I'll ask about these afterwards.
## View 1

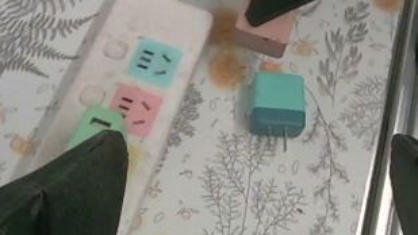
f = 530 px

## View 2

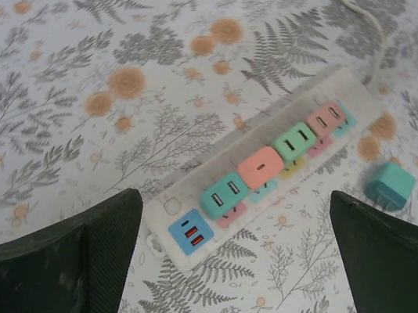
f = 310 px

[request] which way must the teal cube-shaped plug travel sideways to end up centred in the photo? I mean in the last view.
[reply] left
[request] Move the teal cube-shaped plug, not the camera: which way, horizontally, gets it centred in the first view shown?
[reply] left
